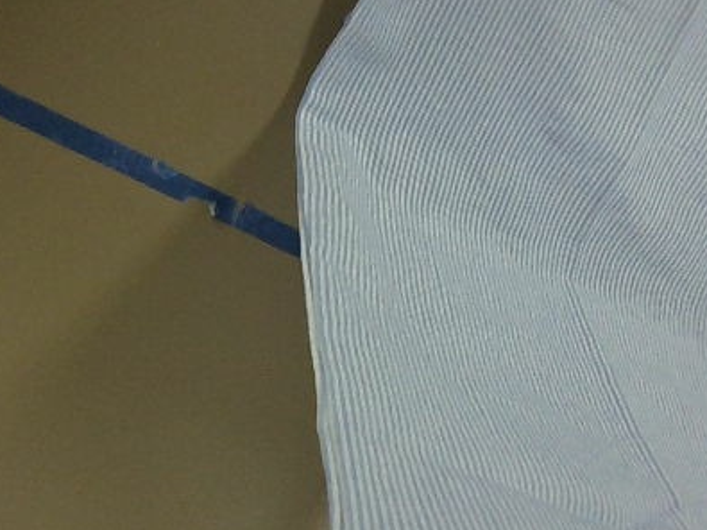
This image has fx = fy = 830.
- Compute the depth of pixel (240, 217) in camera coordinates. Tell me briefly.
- The z-distance from the camera to pixel (240, 217) is 30 centimetres.
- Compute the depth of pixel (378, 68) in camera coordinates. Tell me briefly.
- The z-distance from the camera to pixel (378, 68) is 30 centimetres.
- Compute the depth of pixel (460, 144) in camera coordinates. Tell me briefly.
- The z-distance from the camera to pixel (460, 144) is 30 centimetres.
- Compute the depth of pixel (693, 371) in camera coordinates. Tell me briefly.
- The z-distance from the camera to pixel (693, 371) is 33 centimetres.
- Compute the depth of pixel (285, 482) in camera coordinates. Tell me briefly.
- The z-distance from the camera to pixel (285, 482) is 33 centimetres.
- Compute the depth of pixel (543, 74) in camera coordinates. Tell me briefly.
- The z-distance from the camera to pixel (543, 74) is 31 centimetres.
